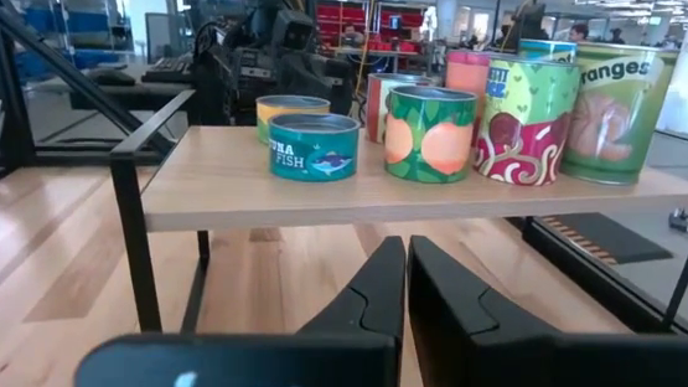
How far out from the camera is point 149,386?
0.121 feet

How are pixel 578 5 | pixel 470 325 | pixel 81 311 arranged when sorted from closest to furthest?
1. pixel 470 325
2. pixel 81 311
3. pixel 578 5

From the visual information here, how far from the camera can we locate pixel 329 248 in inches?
18.19

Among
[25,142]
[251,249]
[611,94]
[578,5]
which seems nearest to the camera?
[611,94]

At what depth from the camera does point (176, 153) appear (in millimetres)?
322

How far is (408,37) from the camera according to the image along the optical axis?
13.254 feet

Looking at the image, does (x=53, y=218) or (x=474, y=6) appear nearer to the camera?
(x=53, y=218)

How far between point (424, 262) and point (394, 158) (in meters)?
0.214

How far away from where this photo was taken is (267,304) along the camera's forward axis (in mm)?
367

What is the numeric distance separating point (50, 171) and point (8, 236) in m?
0.232

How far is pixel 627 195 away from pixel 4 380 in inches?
18.10

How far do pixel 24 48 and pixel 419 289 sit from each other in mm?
829

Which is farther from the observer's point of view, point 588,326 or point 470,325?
point 588,326

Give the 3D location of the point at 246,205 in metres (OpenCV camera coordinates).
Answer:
(-0.058, 0.007, 0.243)

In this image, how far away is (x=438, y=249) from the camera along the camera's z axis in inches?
3.71

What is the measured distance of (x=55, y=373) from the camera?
0.288 meters

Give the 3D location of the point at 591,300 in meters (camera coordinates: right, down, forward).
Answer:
(0.258, 0.111, 0.403)

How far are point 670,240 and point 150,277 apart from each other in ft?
10.599

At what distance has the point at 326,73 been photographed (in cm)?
60.6

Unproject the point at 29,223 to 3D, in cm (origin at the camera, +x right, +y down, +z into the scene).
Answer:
(-36.4, 3.5, 47.9)

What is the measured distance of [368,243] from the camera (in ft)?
1.564

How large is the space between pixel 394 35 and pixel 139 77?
3333 mm

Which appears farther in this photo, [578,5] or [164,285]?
[578,5]
